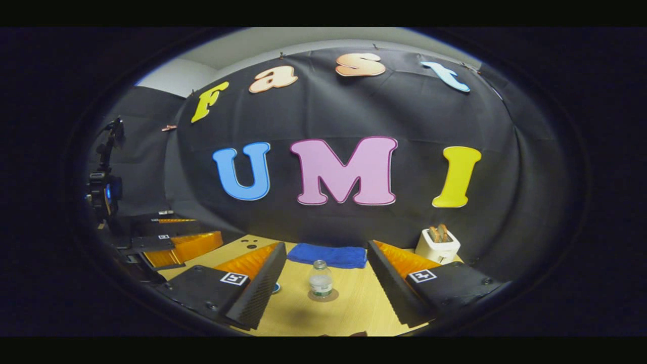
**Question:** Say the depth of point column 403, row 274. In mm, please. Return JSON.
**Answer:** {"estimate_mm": 85}

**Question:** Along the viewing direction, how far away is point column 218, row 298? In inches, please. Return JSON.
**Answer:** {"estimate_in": 2.1}

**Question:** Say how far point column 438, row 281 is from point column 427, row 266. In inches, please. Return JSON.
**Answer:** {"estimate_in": 1.1}

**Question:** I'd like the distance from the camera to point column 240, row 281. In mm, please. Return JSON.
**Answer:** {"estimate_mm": 72}

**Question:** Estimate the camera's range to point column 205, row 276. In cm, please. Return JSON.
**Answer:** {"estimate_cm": 6.8}

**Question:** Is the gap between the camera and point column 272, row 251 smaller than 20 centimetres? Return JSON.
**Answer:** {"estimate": true}

